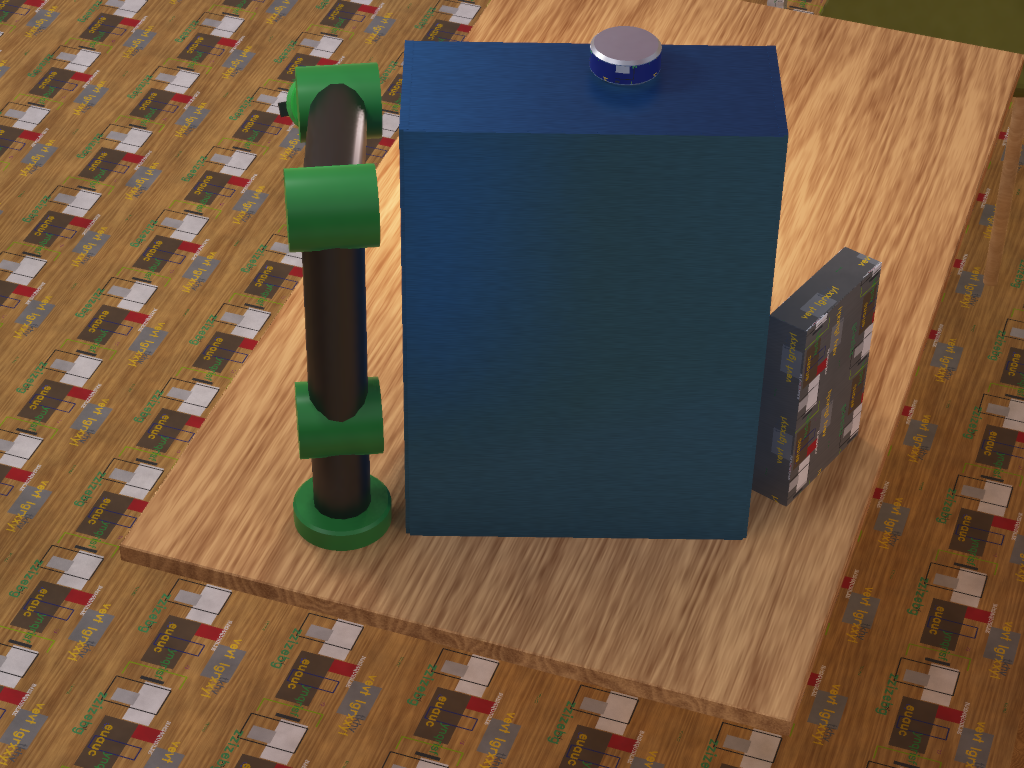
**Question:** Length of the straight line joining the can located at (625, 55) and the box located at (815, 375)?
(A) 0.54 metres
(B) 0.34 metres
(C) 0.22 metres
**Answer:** (A) 0.54 metres

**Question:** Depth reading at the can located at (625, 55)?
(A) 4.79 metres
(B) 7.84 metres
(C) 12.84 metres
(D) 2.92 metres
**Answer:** (D) 2.92 metres

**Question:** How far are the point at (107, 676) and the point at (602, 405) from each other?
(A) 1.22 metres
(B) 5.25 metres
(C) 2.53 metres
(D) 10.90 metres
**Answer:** (A) 1.22 metres

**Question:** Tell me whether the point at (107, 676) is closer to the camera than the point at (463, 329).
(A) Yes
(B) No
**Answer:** (B) No

